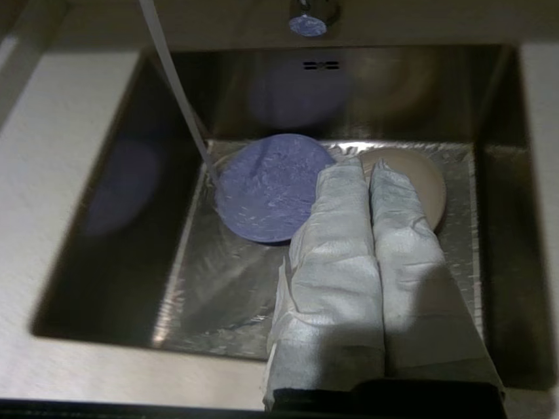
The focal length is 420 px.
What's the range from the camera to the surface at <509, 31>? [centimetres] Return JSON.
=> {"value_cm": 49.2}
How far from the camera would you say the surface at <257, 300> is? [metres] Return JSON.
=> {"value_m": 0.625}
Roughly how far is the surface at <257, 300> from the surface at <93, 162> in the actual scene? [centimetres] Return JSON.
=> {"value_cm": 28.4}
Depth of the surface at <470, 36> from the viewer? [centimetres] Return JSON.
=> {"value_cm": 50.5}
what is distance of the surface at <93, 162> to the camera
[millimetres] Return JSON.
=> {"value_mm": 540}
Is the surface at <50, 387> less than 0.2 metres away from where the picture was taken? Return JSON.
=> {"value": false}
